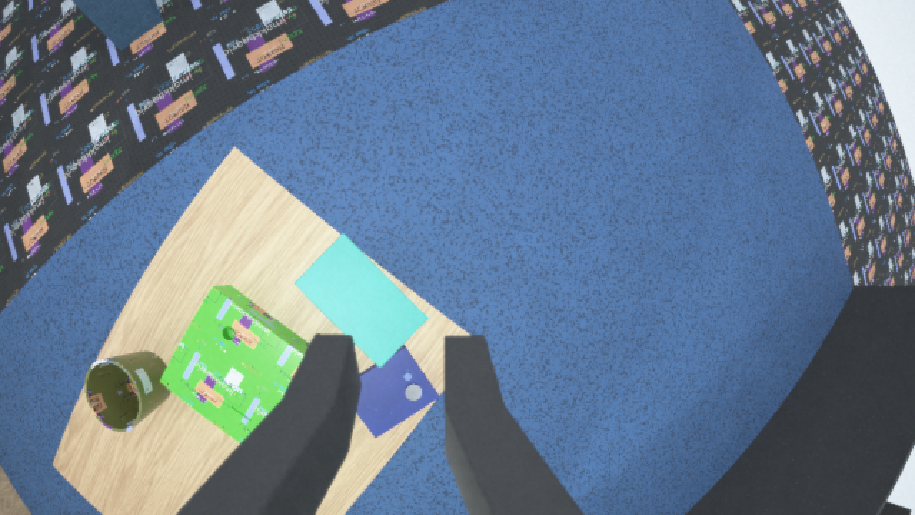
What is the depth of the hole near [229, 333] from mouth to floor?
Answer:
~0.019 m
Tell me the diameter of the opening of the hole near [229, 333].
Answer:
~0.017 m
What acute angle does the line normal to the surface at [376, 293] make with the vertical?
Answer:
~0 degrees
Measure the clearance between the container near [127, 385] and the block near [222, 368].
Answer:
~0.015 m
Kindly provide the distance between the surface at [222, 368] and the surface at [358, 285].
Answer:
~0.216 m
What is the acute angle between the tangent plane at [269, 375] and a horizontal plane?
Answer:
~0 degrees
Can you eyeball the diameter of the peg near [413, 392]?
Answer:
~0.021 m
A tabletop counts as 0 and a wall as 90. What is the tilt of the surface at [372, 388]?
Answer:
~0 degrees
